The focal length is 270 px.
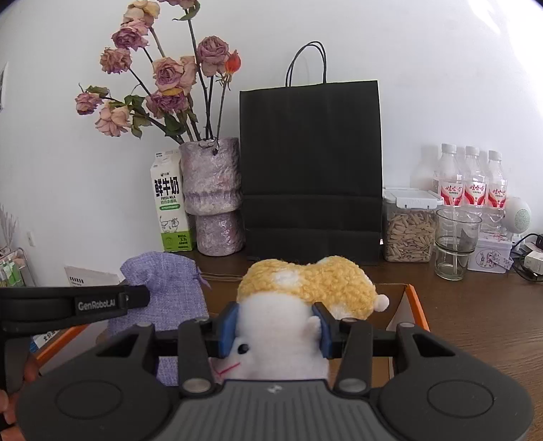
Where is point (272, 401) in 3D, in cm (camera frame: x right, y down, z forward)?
(0.0, 3.8, 4.7)

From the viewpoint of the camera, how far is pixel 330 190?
44.8 cm

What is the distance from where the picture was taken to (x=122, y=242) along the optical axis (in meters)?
0.77

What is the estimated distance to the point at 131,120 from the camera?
44.8cm

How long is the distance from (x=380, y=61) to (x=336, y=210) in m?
0.34

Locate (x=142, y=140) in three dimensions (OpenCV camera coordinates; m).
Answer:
(-0.353, -0.226, 0.647)

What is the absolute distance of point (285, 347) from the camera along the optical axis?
0.11m

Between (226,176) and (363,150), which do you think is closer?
(363,150)

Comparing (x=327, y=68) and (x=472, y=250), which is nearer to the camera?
(x=472, y=250)

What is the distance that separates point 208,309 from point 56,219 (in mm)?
1012

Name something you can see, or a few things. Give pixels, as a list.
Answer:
- glass [457,244]

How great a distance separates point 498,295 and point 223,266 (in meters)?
0.51

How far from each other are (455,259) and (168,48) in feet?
2.62

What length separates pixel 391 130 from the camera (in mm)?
487

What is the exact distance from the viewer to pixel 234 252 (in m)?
0.56

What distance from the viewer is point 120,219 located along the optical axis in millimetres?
747

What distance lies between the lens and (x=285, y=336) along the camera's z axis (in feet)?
0.36

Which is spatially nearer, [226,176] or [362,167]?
[362,167]
